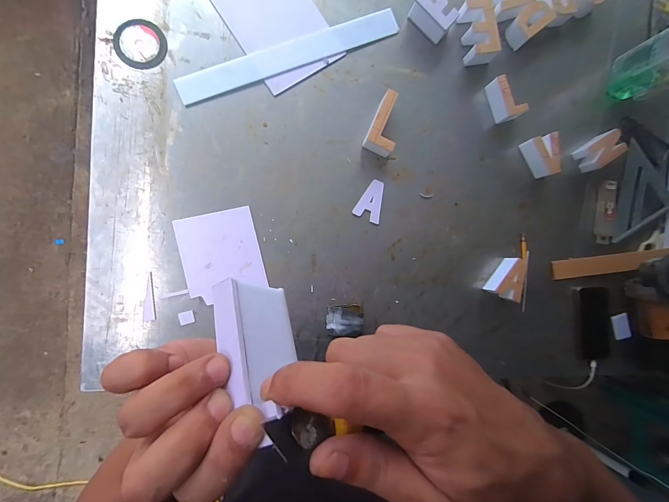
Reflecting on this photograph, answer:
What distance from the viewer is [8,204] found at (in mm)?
1217

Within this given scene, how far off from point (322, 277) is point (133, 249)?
351mm

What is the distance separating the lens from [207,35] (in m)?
0.592

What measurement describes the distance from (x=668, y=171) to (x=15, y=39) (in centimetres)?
227.4

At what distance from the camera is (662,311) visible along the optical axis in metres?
0.653

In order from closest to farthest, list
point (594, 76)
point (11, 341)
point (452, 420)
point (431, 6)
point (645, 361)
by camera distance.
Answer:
point (452, 420)
point (431, 6)
point (645, 361)
point (594, 76)
point (11, 341)

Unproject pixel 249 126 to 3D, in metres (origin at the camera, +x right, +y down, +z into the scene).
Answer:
(-0.164, -0.242, 0.600)

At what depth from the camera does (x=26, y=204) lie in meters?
1.231

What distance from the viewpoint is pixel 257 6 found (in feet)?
1.978

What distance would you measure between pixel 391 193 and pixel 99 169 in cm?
54.9

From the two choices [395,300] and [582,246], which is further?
[582,246]

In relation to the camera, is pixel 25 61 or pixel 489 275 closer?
pixel 489 275

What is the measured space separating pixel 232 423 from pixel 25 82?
181.8 cm

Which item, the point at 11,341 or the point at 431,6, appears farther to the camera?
the point at 11,341

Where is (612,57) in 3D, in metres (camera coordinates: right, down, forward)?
(0.667, -0.463, 0.742)

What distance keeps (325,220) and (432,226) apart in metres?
0.227

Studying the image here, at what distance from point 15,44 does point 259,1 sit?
4.455ft

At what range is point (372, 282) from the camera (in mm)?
629

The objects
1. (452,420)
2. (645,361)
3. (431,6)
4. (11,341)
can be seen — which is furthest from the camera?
(11,341)

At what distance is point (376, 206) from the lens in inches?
24.83

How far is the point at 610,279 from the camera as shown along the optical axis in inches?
29.45

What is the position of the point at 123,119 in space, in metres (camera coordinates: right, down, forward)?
(-0.386, -0.241, 0.566)

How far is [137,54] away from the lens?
57.4 centimetres
